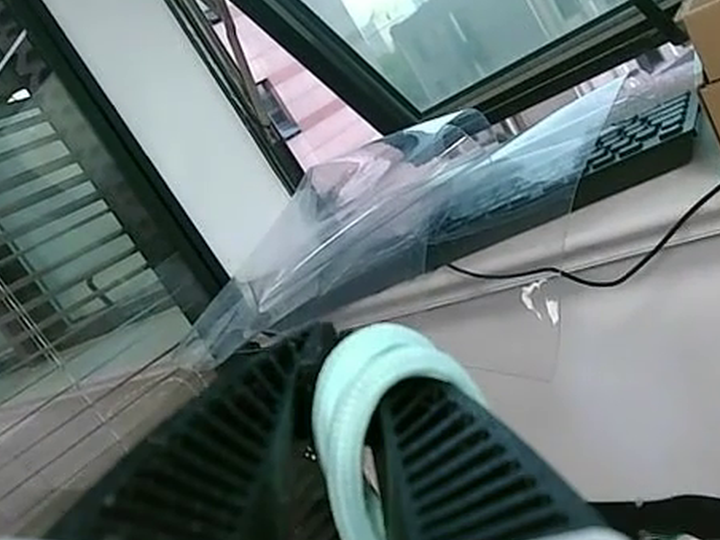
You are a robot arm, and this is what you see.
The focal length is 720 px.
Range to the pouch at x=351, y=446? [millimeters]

110 millimeters

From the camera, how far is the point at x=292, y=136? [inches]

32.9 inches

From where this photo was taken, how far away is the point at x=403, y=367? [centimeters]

11.5 centimeters

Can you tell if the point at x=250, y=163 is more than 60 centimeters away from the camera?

Yes

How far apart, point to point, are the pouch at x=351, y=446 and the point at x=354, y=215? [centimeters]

56.6 centimeters

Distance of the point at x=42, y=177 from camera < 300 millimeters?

No

